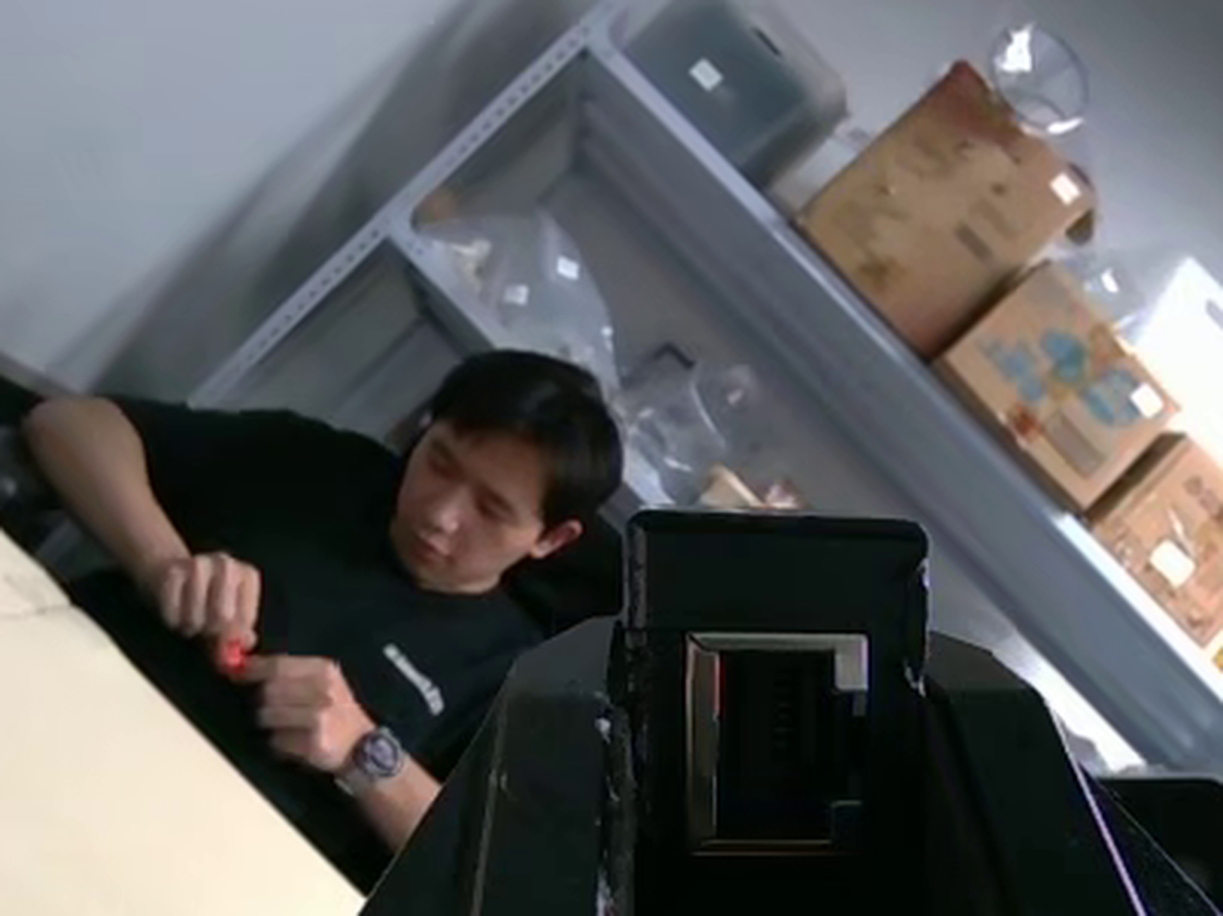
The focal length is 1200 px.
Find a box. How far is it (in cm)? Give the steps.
Location: (1042, 362)
Edge pixels: (989, 309), (1139, 459)
Size in pixels = sqrt((1139 - 989)^2 + (459 - 309)^2) = 212 px
Physical size: about 27.0 cm
Depth = focal length * physical size / size in pixels = 1200 * 27.0 / 212 = 152.8 cm
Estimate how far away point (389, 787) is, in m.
0.938
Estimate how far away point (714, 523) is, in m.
0.091
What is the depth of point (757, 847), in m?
0.084
